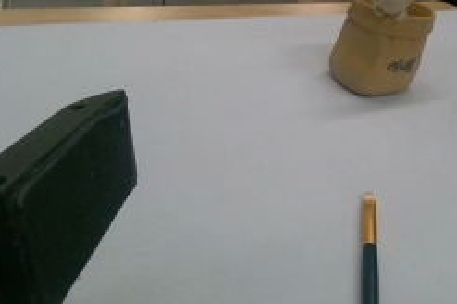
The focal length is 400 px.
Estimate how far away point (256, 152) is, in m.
0.272
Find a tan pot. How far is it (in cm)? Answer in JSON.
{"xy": [378, 47], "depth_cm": 34.1}
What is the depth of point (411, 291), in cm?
19.9
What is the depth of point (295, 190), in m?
0.248
